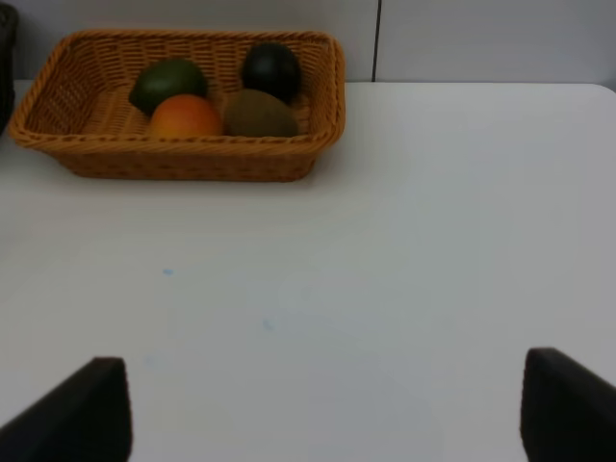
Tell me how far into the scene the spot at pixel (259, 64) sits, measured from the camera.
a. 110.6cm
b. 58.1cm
b. 58.1cm
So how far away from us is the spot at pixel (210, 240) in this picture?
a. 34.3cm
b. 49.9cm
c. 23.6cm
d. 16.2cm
b. 49.9cm
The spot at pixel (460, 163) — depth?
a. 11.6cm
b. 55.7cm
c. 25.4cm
b. 55.7cm
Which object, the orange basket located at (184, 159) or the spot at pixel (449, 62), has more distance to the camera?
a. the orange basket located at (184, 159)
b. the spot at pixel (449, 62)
b. the spot at pixel (449, 62)
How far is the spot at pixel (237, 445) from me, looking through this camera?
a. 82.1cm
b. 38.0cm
b. 38.0cm
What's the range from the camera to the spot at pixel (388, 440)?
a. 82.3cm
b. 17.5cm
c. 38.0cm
c. 38.0cm
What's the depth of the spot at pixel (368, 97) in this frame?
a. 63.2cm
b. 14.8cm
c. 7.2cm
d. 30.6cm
a. 63.2cm
